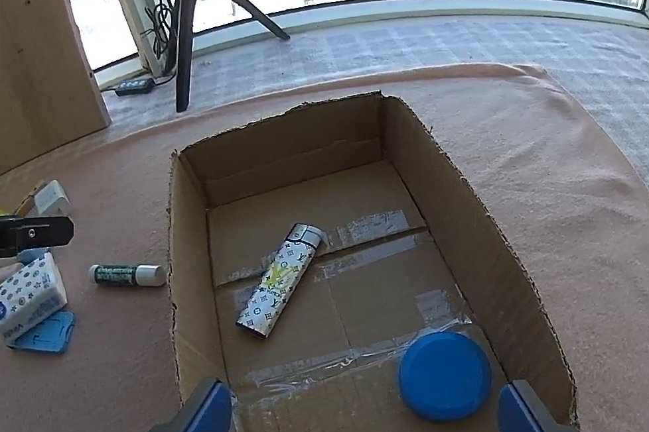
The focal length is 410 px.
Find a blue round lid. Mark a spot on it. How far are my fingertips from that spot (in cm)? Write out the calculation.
Where the fingertips would meet: at (365, 388), depth ≈ 12.9 cm
Blue round lid: at (443, 376), depth ≈ 20.2 cm
Ahead = object depth - fingertip depth = 20.2 - 12.9 = 7.3 cm
Right of the fingertips ≈ 4.0 cm
Down from the fingertips ≈ 1.5 cm
Straight-line distance = √(ahead² + right² + down²) = √(7.3² + 4.0² + 1.5²) = 8.5 cm
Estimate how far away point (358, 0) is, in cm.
49.9
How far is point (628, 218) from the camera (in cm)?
27.4
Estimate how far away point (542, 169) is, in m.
0.307
